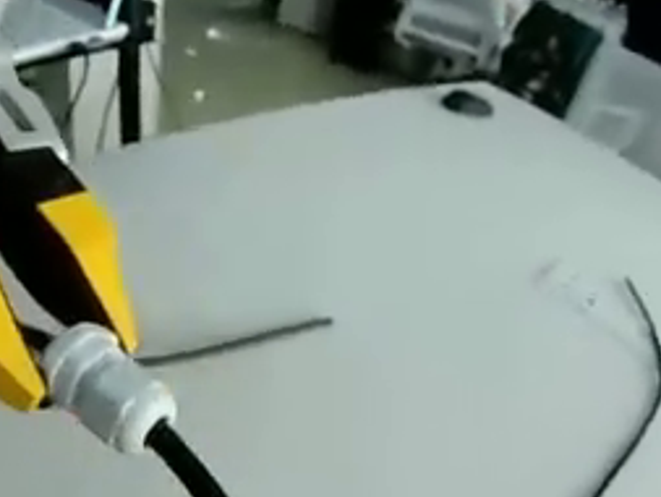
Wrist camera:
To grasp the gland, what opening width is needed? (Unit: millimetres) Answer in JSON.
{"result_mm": 20}

